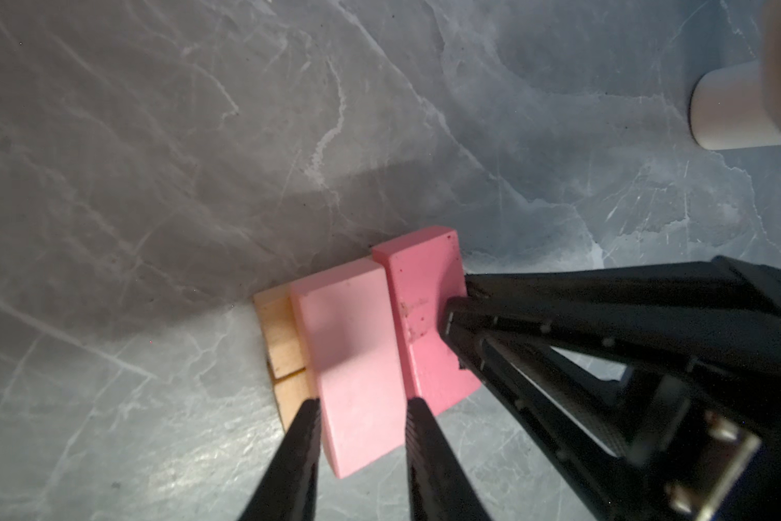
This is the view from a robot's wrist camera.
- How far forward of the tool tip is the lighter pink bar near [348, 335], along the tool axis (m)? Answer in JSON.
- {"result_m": 0.021}
